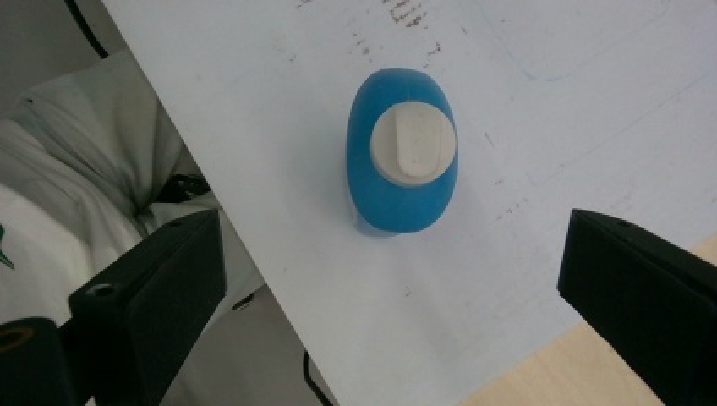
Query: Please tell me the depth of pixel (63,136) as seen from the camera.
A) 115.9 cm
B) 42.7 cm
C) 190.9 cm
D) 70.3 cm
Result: B)
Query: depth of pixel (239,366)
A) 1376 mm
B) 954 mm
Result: B)
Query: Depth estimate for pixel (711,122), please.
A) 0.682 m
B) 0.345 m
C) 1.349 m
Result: B)
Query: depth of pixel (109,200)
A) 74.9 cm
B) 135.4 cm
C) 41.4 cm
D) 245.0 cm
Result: C)
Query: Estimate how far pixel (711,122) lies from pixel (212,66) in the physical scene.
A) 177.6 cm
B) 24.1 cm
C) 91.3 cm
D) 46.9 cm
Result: D)
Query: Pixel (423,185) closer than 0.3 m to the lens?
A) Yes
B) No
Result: A)
